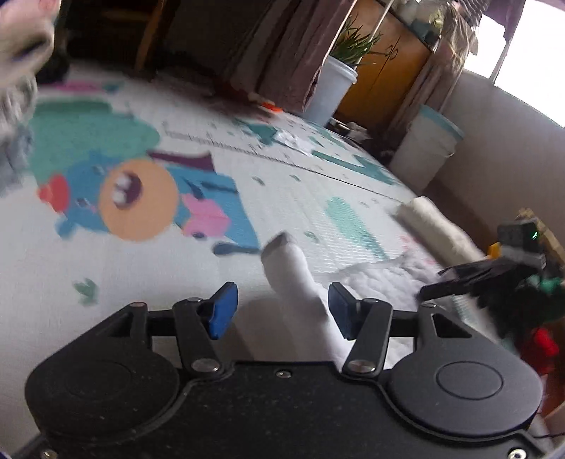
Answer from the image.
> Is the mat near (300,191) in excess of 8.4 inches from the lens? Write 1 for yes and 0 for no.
1
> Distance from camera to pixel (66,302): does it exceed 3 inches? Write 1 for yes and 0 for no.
1
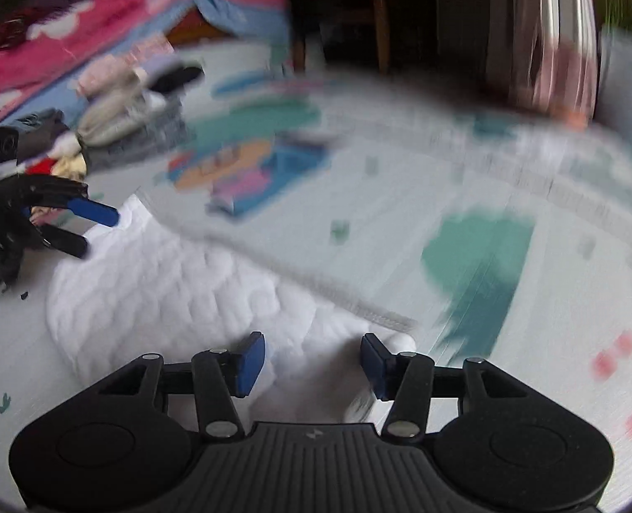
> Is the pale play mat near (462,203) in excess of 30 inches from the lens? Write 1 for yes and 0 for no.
0
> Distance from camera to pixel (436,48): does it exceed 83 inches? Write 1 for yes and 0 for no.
0
